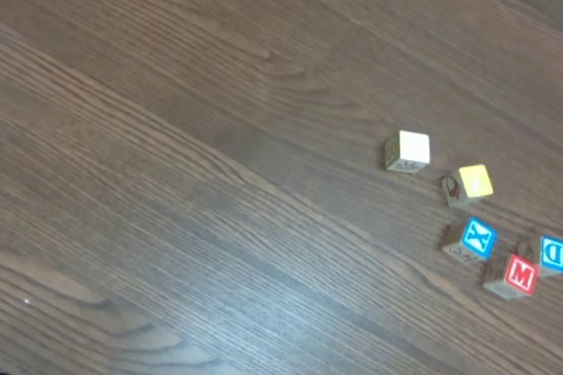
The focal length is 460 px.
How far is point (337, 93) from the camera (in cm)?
45.7
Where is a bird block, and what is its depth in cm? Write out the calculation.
Position in the image: (407, 148)
Opposite edges: (385, 151), (428, 151)
Size in the image = 428 − 385 = 43 px
Real size ≈ 3.9 cm
Depth = focal length × real size ÷ size in the image = 460 × 3.9 ÷ 43 = 41.7 cm
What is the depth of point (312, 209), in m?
0.422
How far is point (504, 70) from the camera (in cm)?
51.0
